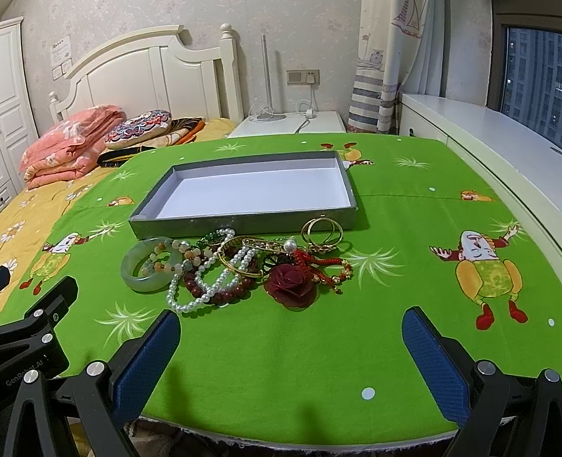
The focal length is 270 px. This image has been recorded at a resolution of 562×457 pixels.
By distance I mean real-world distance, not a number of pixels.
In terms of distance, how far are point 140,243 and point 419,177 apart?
434mm

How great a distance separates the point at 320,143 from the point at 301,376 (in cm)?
47.9

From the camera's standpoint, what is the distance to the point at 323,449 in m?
0.140

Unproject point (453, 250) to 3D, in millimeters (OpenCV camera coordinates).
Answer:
(201, 25, 266)

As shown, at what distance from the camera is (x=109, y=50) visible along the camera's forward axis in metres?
1.150

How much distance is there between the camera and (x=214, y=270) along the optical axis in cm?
28.1

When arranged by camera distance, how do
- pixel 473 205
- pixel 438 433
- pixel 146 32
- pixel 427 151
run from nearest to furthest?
pixel 438 433 < pixel 473 205 < pixel 427 151 < pixel 146 32

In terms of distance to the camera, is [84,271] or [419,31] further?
[419,31]

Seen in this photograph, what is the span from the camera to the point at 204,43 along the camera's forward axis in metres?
1.202

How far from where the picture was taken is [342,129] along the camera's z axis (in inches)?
43.47

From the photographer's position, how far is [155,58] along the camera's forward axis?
1218mm

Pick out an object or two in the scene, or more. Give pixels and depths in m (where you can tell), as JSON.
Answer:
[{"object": "shallow grey box", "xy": [247, 224], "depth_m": 0.312}, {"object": "pale green jade bangle", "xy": [136, 281]}, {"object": "white pearl strand", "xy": [209, 291]}, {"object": "white windowsill ledge", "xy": [529, 177]}, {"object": "white nightstand", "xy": [290, 122], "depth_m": 1.230}, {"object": "green cloth", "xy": [290, 350], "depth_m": 0.201}]

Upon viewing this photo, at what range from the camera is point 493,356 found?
0.159m

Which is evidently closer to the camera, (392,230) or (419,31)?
(392,230)

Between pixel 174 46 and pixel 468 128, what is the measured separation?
1486 millimetres

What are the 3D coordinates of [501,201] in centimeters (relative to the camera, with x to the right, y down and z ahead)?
(36.6, -4.9, 33.5)

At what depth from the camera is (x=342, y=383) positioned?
174 mm

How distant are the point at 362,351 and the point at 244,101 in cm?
148.8
